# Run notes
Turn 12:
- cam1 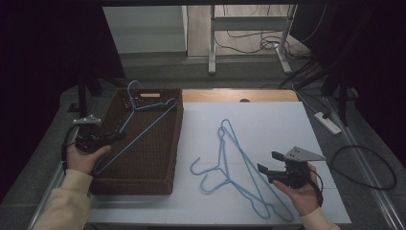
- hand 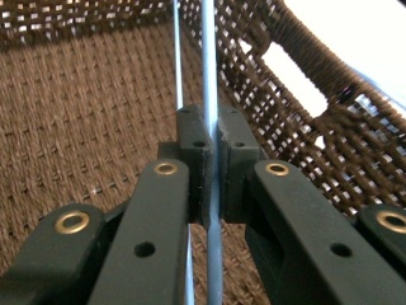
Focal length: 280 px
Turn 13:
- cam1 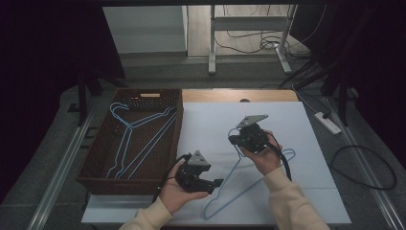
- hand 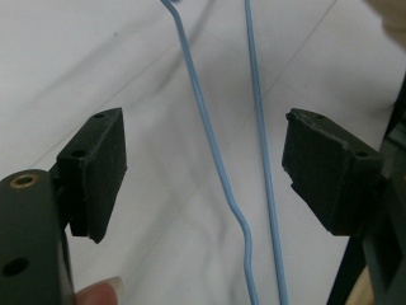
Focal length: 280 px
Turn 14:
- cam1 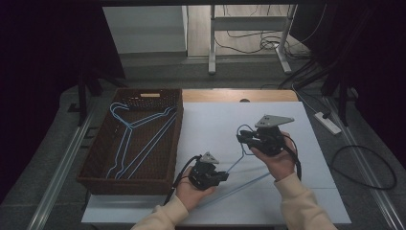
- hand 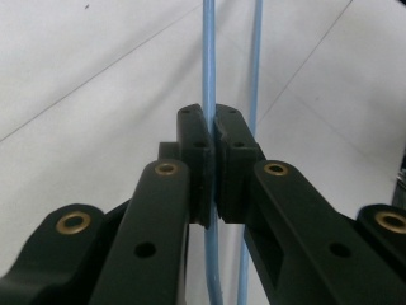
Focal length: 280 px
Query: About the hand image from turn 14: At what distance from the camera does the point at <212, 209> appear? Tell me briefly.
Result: Roughly 9.8 centimeters from the viewpoint.
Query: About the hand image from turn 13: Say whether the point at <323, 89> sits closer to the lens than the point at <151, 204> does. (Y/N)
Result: N.
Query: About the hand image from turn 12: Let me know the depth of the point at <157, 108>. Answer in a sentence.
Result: I'd estimate 27.3 centimeters.
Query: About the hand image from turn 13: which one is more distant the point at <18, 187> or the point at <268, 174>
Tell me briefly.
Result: Probably the point at <268, 174>.
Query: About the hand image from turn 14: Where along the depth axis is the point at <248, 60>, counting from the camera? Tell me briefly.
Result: Somewhere near 21.1 centimeters.
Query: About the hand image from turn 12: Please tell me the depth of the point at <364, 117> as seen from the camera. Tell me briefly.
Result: Roughly 20.7 centimeters from the viewpoint.
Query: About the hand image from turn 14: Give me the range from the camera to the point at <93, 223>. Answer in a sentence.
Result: I'd say 6.1 centimeters.
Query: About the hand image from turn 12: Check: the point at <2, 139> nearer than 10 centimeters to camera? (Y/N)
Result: N.
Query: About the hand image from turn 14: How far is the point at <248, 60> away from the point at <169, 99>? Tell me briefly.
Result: Estimated: 7.8 centimeters.
